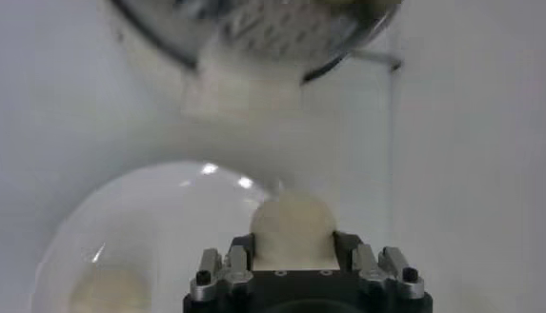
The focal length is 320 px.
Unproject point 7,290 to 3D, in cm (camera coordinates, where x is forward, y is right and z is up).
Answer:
(32.9, -28.0, -14.1)

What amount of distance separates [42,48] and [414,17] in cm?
55.9

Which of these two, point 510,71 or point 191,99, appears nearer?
point 191,99

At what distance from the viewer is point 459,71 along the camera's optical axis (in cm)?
44.4

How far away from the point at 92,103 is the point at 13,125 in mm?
81

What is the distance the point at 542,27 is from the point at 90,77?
20.97 inches

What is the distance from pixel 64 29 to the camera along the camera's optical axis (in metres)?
0.38

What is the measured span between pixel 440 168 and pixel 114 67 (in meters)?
0.46

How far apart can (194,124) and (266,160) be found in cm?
11.1

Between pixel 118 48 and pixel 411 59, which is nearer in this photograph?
pixel 118 48

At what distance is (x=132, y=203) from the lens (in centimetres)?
37.3

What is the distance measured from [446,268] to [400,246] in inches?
3.48

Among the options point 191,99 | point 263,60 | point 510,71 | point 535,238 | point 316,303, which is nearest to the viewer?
point 316,303

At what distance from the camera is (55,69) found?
373mm

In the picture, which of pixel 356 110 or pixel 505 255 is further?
pixel 356 110

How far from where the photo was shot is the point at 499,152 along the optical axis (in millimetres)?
374

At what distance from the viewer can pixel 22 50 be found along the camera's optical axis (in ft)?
1.19

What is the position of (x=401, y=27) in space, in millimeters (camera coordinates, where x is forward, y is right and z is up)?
(570, 234, 235)

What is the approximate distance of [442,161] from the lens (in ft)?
1.47

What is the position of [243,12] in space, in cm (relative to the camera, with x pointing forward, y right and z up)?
(31.0, -2.8, 13.9)

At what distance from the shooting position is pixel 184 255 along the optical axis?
393mm

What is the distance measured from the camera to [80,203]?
1.194ft

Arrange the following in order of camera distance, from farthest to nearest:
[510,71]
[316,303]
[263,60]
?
[510,71] > [263,60] > [316,303]
